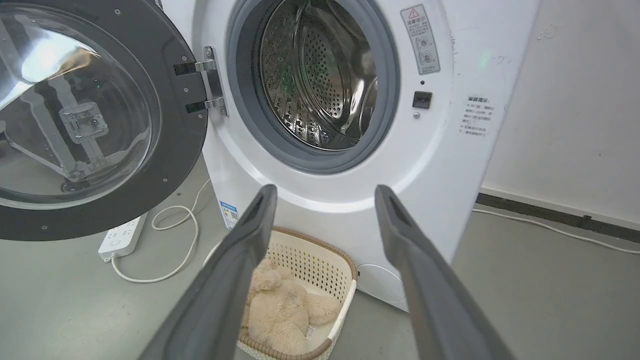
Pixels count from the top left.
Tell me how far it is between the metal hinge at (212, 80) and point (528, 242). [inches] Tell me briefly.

It comes to 38.3 in.

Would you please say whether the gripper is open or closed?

The gripper is open.

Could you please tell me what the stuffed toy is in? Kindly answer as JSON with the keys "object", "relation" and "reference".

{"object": "stuffed toy", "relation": "in", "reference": "basket"}

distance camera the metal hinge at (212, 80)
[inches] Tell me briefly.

Its depth is about 20.0 in.

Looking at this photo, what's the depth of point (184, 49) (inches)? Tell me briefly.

Depth: 17.6 in.

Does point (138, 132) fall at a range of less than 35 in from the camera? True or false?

True

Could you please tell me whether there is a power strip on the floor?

Yes, there is a white power strip on the floor.

